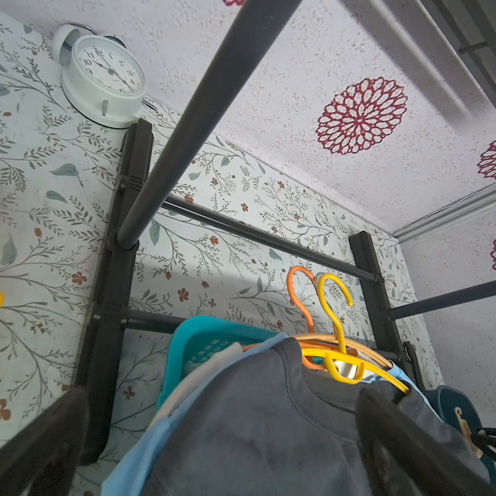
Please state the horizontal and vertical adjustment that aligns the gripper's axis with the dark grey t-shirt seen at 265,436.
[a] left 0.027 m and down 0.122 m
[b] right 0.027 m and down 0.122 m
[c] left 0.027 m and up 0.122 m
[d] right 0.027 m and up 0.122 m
b
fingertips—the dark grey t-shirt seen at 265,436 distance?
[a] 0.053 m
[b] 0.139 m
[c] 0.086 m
b
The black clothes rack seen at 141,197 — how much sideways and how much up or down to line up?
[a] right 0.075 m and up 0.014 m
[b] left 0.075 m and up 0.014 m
b
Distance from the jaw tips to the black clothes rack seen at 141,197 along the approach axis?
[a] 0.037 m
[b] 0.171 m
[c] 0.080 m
b
